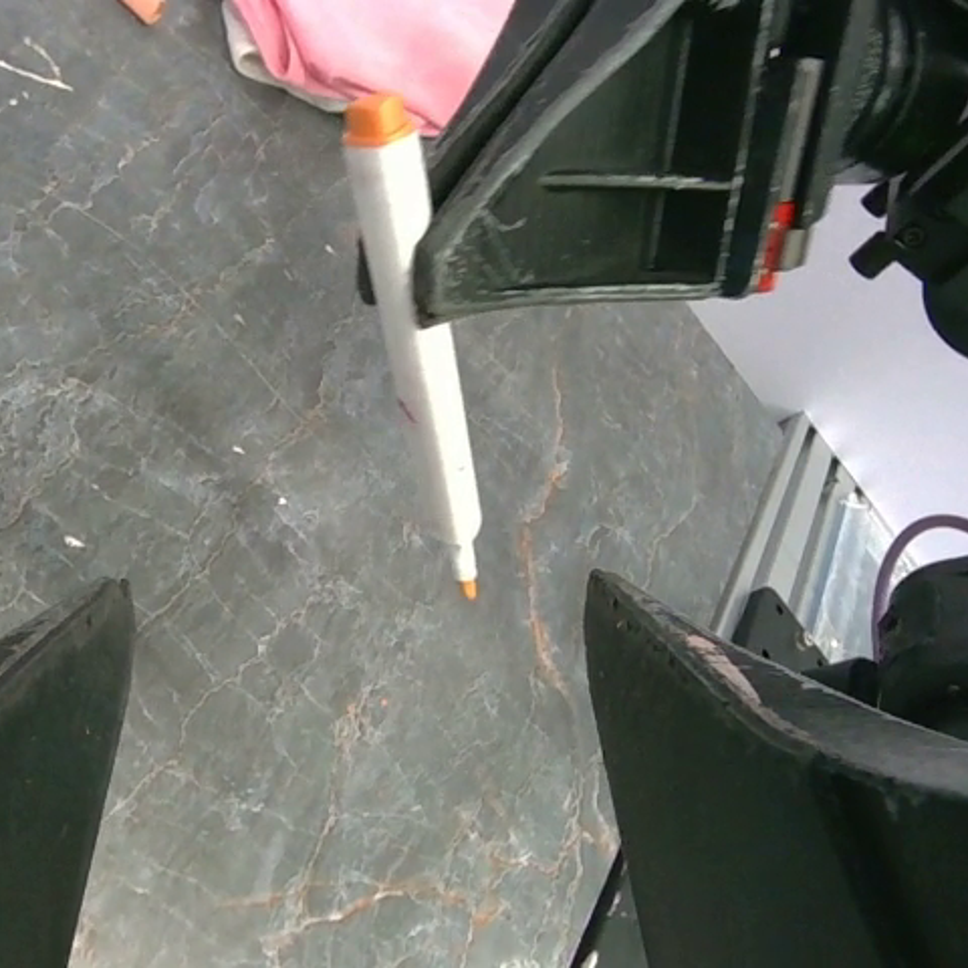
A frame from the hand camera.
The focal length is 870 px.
fingertip-to-white pen @ (x=382, y=140) lateral offset	0.5 cm right
gripper approach offset of the white pen @ (x=382, y=140)	5.7 cm
